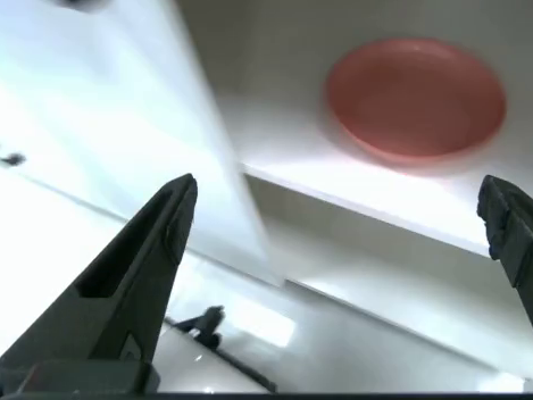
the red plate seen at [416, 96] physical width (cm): 16.2
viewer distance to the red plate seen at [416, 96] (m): 0.348
